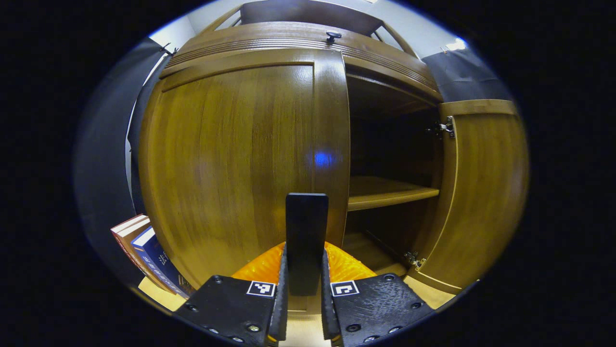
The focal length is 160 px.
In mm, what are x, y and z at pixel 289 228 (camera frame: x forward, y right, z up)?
(107, -12, -43)

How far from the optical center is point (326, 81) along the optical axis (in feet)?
0.40

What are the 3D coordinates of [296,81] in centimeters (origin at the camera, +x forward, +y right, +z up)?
(12.4, -1.0, 10.5)

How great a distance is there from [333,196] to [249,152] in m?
0.09

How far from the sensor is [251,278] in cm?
7.2

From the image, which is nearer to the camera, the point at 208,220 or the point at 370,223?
the point at 208,220

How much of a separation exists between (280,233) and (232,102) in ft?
0.52

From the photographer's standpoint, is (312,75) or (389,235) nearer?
(312,75)

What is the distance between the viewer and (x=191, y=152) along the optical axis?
0.406 feet

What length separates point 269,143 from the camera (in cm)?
13.1

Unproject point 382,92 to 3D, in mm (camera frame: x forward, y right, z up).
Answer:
(224, 144, 178)

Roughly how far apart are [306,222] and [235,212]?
0.08m

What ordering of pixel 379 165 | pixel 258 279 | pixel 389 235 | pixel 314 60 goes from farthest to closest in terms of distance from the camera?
pixel 379 165 > pixel 389 235 > pixel 314 60 > pixel 258 279

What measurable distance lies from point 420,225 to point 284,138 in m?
0.40

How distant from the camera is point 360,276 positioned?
0.229ft

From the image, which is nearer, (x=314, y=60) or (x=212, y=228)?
(x=314, y=60)

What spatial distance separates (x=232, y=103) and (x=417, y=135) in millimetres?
405

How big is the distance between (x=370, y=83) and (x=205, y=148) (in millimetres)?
258

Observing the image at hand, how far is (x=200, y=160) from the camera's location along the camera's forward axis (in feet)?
0.41

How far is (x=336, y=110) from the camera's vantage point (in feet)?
0.41

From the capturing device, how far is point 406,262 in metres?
0.30

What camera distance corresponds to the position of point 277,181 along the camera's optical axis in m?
0.14

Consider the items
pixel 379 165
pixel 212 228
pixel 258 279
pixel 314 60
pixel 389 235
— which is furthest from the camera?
pixel 379 165
